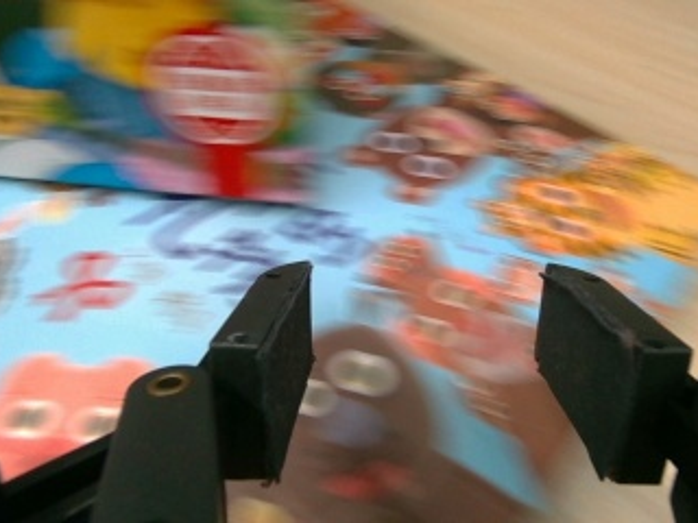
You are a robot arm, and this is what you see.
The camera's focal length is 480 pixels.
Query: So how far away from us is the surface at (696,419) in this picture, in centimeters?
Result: 6 centimeters, roughly.
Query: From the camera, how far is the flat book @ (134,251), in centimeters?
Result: 15 centimeters.
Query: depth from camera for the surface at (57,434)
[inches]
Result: Roughly 5 inches.
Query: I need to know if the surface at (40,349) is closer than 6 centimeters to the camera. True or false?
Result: false
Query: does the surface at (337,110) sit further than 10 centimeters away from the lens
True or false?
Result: true
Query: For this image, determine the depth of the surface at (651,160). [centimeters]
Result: That's 17 centimeters.
